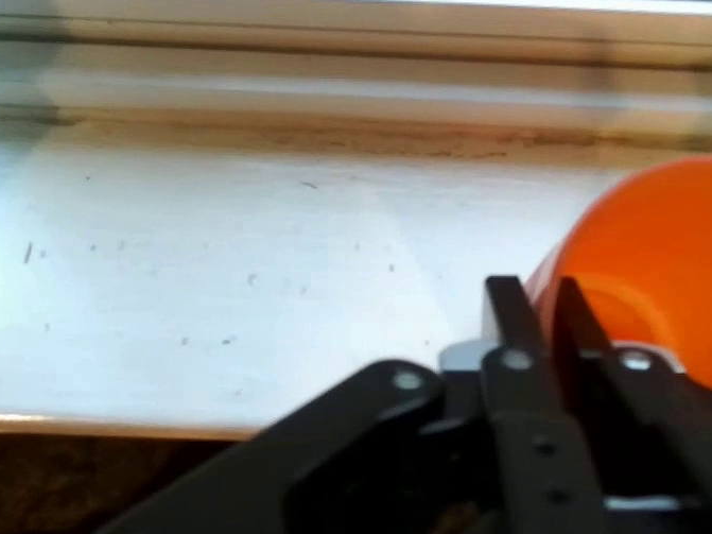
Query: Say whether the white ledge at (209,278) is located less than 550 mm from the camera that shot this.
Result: yes
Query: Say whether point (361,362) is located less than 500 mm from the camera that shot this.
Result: yes
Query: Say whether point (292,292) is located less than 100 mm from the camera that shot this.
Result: no
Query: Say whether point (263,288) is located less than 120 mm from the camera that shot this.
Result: no
